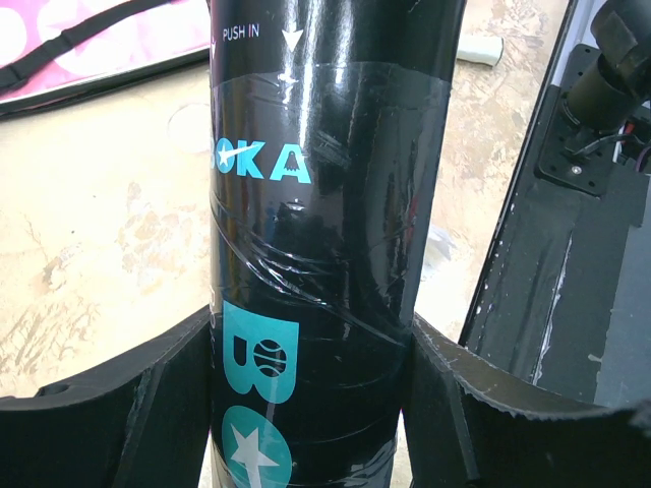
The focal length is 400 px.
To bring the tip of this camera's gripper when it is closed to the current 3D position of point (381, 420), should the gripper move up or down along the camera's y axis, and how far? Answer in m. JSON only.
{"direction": "down", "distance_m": 0.022}

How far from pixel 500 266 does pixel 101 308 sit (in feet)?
1.167

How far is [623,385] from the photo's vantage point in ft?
1.075

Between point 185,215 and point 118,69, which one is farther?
point 118,69

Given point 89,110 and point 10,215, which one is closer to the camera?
point 10,215

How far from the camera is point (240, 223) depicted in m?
0.089

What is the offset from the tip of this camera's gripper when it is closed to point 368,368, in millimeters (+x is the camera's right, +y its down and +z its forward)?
(17, 5, -52)

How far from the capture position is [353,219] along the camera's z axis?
0.084 m

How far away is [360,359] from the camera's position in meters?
0.094

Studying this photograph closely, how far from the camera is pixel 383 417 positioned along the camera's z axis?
0.105 metres

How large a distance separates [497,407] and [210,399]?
0.313ft

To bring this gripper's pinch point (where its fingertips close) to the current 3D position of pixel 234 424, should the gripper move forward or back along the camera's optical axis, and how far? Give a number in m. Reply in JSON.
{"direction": "back", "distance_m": 0.044}

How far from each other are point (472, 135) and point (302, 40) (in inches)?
15.29

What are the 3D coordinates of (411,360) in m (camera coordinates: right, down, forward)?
(0.023, 0.033, 0.114)

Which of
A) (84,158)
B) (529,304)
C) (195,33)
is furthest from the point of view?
(195,33)

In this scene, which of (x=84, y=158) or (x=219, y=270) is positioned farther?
(x=84, y=158)

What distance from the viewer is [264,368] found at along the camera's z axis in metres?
0.095

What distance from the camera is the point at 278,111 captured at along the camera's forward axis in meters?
0.080

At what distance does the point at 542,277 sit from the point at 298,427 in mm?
333

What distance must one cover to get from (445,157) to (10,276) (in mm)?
419

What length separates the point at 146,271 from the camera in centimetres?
34.8

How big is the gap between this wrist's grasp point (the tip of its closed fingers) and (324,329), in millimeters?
59

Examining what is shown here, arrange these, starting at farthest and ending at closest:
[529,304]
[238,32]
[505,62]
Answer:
[505,62]
[529,304]
[238,32]

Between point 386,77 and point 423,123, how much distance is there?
1.4cm

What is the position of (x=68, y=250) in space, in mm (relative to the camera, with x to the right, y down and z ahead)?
(-235, 3, 351)

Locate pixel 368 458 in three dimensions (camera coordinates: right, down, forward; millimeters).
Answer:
(10, 57, 107)

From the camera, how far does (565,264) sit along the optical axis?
366 mm
